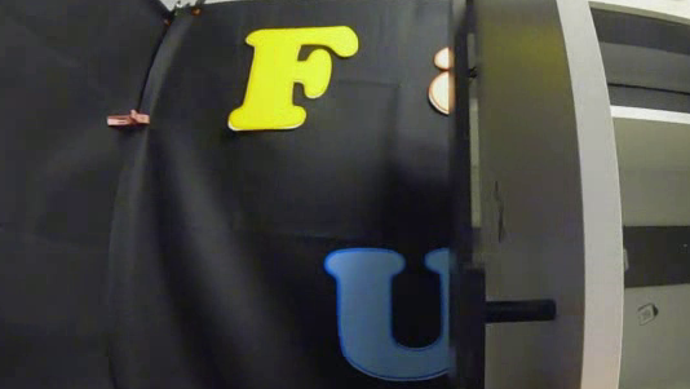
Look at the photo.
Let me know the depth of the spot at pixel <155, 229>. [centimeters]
84.9 cm.

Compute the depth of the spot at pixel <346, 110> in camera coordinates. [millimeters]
940 mm.

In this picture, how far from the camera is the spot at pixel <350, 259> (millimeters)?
871 mm.

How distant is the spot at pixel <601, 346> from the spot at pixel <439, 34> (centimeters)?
102.3 cm.

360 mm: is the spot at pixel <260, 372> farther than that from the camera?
Yes.

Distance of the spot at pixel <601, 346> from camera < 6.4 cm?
No.

